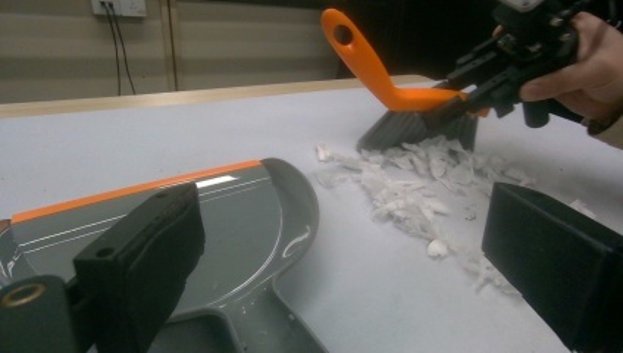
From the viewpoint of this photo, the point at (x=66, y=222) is 20 centimetres away.
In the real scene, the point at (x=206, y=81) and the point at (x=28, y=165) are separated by 134 centimetres, point to point.
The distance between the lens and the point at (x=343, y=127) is 40 centimetres.
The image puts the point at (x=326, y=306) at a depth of 18 centimetres.
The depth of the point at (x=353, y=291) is 19 centimetres.
